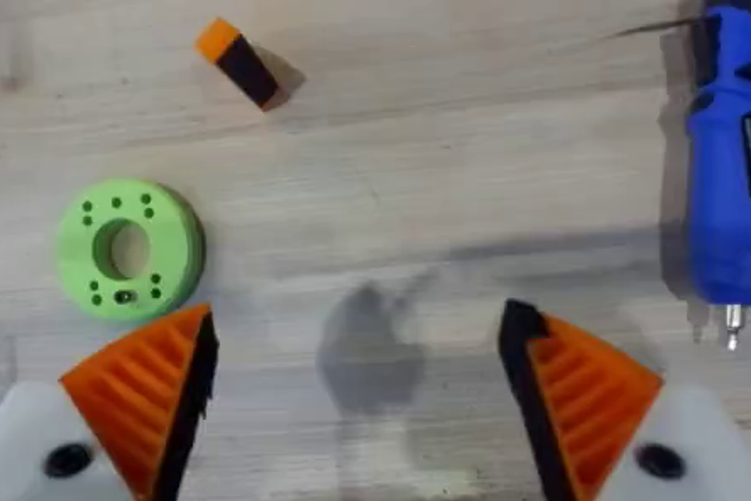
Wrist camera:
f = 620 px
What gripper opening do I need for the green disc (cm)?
9.0 centimetres
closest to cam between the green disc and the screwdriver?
the screwdriver
